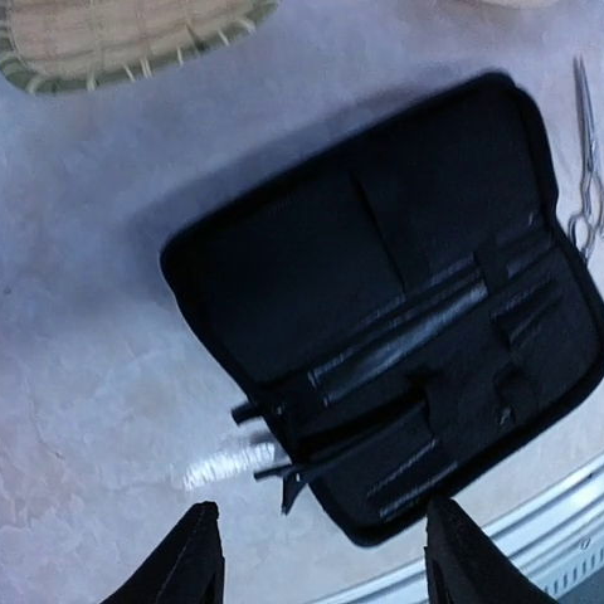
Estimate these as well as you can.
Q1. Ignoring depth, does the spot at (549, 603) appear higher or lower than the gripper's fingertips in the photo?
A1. Lower.

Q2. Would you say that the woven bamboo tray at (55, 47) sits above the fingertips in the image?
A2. Yes.

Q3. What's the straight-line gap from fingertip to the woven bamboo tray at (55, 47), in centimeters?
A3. 25.7 centimeters.

